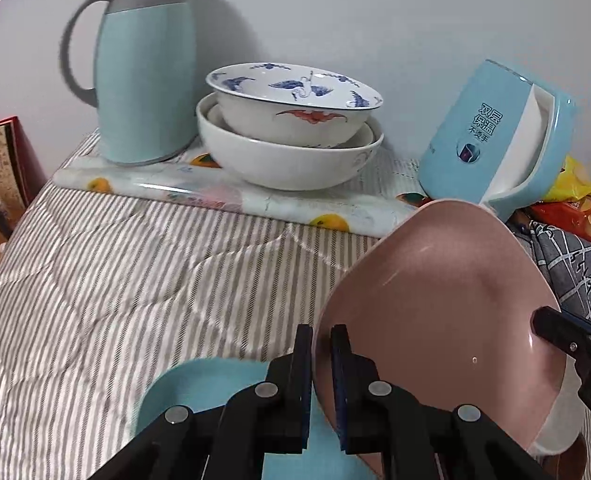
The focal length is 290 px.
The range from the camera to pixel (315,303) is 23.1 centimetres.
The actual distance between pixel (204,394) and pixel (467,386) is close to 16.1 centimetres.
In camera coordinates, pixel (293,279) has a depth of 24.3 centimetres.
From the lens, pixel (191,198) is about 26.2 centimetres away.
